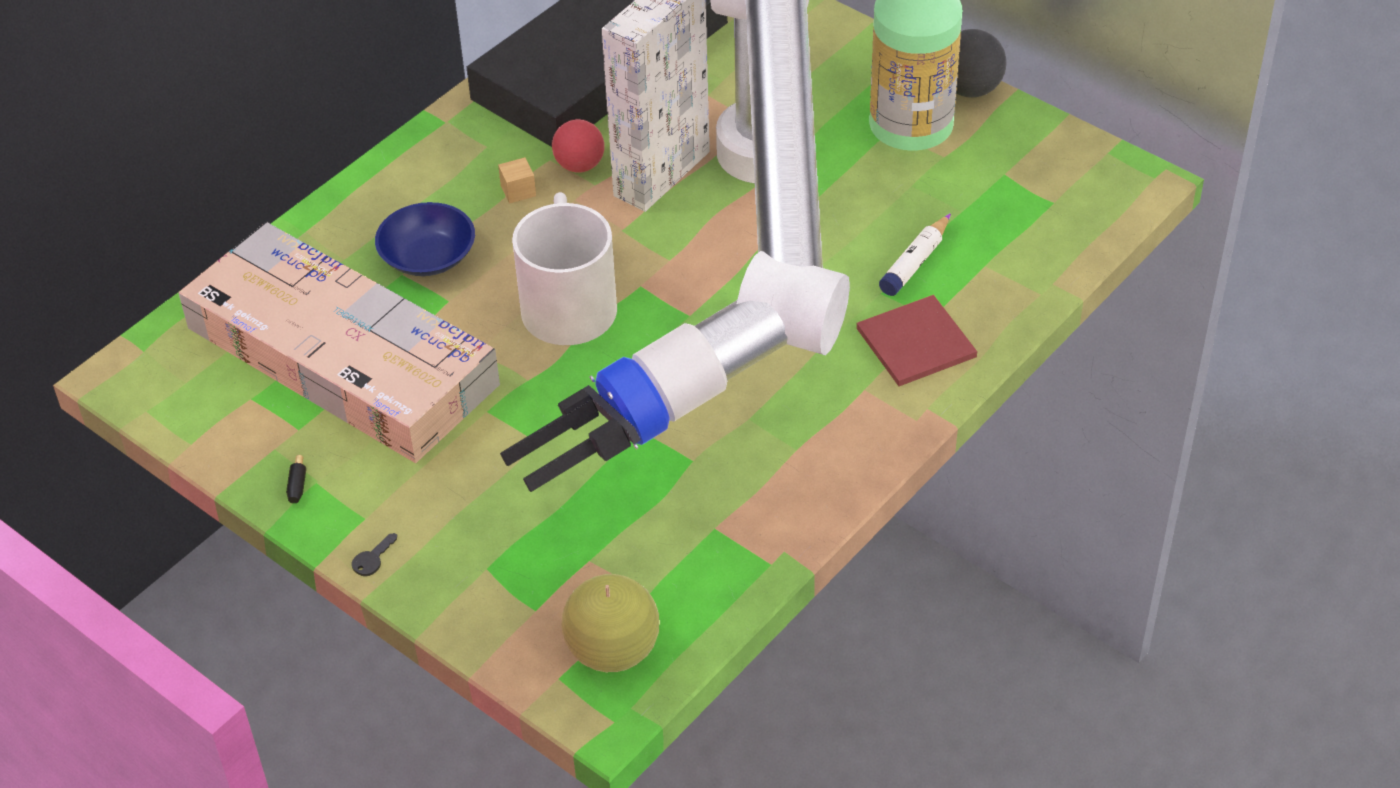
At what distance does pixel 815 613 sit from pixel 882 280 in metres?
0.77

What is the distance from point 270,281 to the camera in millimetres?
1737

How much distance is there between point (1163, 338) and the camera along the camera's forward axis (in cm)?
206.8

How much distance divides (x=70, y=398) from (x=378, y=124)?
30.69 inches

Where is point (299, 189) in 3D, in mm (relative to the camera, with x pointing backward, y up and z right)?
(-2379, 213, -417)

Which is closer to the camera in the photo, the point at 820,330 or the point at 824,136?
the point at 820,330

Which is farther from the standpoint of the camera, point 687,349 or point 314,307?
point 314,307

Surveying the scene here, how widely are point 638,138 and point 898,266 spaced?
0.23 m

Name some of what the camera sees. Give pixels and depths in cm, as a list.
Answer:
- bowl (425,238): 181.8 cm
- tile (916,340): 172.7 cm

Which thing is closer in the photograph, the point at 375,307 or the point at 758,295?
the point at 758,295

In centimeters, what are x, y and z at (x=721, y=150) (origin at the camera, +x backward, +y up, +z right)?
(-185.3, 19.8, 1.7)

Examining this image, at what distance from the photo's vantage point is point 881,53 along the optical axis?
1.82m

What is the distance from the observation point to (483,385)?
169.5cm

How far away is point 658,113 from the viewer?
5.854ft

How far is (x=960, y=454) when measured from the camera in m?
2.39

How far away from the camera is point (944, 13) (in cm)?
179.2

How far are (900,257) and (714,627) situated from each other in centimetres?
37.2

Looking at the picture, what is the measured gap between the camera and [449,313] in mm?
1767
